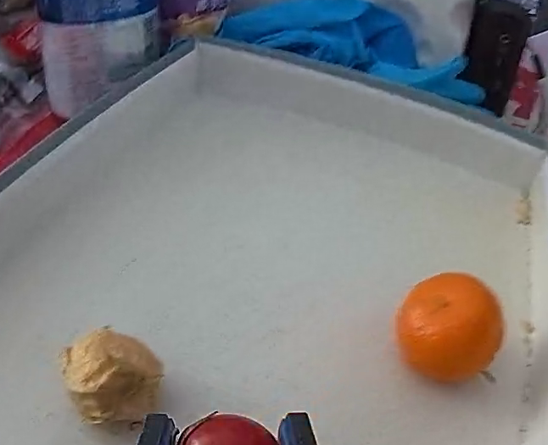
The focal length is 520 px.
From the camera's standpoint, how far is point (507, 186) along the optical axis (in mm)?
268

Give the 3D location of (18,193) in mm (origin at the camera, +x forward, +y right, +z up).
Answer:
(187, -99, 14)

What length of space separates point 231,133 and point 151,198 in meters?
0.07

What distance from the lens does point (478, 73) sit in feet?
1.04

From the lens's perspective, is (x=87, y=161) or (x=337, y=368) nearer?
(x=337, y=368)

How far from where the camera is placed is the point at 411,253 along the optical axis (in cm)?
21.5

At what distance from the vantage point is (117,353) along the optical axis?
13.1 cm

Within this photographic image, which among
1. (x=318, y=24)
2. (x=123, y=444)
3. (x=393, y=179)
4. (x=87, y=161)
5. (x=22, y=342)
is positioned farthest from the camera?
(x=318, y=24)

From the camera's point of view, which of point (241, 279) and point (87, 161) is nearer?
point (241, 279)

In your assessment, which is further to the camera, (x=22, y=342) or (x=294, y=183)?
(x=294, y=183)

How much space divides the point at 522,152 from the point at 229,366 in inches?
7.61

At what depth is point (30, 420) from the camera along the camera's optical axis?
0.14m

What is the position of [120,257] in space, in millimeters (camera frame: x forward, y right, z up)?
(193, -59, -13)

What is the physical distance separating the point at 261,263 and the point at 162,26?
172 millimetres

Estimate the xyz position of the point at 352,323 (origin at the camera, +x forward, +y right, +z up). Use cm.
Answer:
(18.1, 2.8, -3.5)

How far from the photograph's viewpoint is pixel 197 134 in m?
0.27

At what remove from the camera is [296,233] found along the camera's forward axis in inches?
8.52

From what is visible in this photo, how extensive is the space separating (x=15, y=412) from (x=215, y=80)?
0.726 feet

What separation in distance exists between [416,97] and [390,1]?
83 mm

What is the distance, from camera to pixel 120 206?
0.710ft

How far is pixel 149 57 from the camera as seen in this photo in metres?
0.27

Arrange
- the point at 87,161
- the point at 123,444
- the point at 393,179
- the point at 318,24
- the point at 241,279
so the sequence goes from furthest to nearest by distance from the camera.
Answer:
the point at 318,24 > the point at 393,179 > the point at 87,161 > the point at 241,279 > the point at 123,444

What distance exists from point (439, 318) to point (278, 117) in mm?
170
